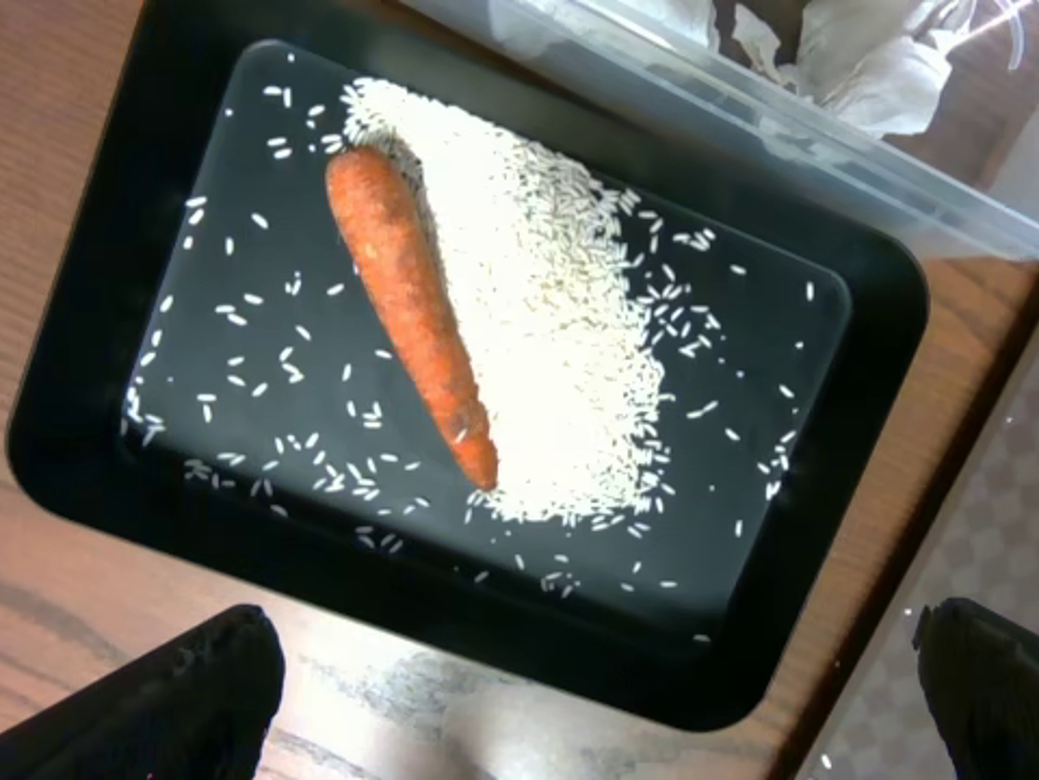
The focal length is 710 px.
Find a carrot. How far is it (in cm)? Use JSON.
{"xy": [369, 193], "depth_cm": 23.5}
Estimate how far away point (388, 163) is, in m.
0.241
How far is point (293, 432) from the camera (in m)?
0.269
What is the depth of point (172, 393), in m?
0.264
